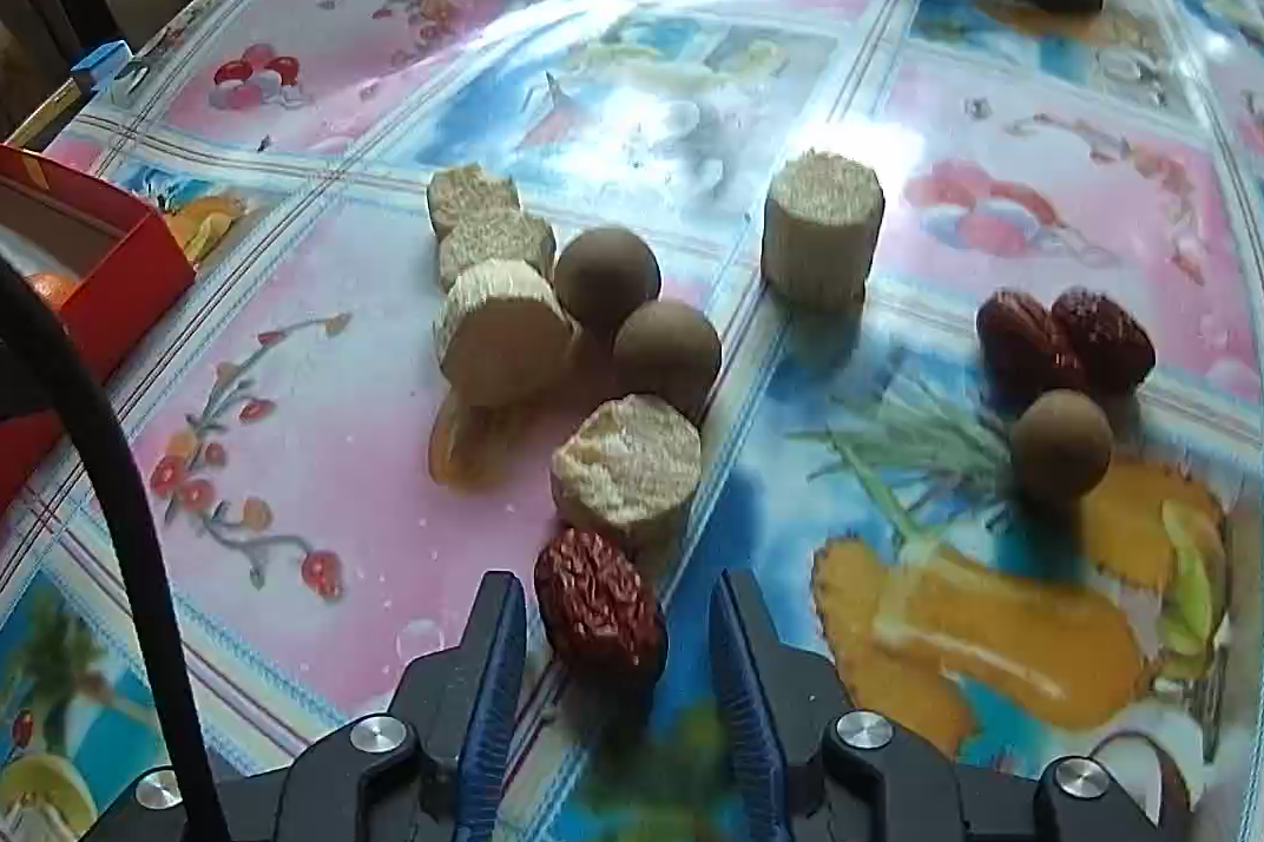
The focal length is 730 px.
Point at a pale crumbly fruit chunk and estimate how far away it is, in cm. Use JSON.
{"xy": [504, 334], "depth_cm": 14.8}
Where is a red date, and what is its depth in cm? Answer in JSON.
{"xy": [601, 616], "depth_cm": 11.5}
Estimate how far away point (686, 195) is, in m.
0.20
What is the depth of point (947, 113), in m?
0.21
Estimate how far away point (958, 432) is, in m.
0.14
